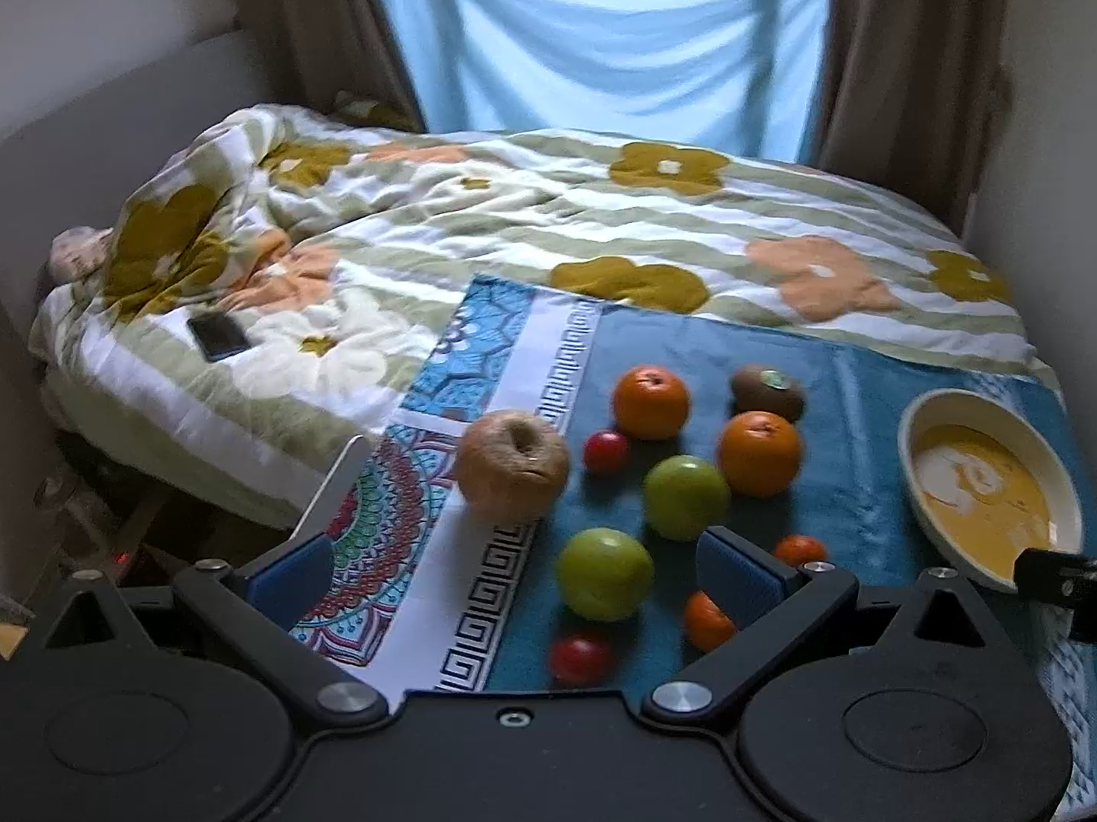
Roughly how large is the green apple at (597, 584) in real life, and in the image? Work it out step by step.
Real size ≈ 5.2 cm
Endpoints: (580, 615), (626, 534)
Size in the image = sqrt((626 - 580)^2 + (615 - 534)^2) = 93 px
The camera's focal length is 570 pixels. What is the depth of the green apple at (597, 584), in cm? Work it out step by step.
Depth = focal length * real size / size in the image = 570 * 5.2 / 93 = 31.9 cm
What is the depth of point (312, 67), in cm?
150.2
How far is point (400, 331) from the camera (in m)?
0.836
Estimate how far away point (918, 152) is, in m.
1.186
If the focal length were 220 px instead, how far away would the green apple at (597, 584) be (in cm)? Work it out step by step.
Depth = focal length * real size / size in the image = 220 * 5.2 / 93 = 12.3 cm
